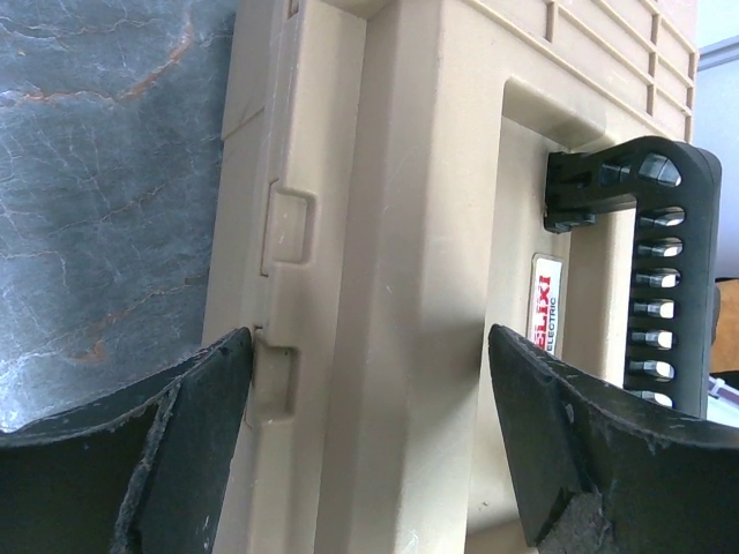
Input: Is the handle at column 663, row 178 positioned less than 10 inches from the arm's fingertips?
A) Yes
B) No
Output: A)
